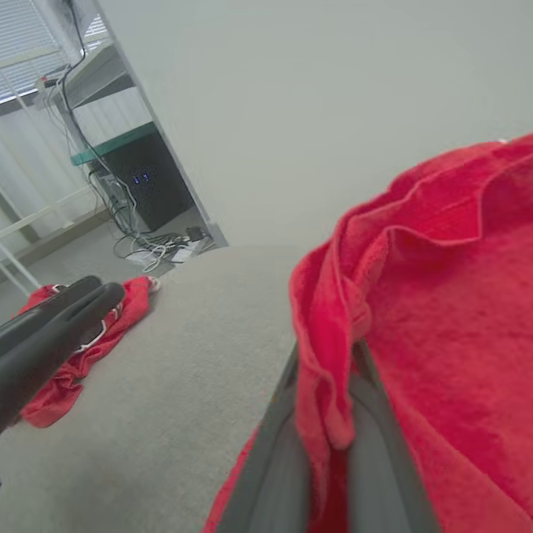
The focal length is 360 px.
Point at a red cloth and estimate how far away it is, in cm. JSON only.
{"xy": [53, 400], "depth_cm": 33.6}
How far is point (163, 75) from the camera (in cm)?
85.8
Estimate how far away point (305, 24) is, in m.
0.599
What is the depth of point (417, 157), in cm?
63.4
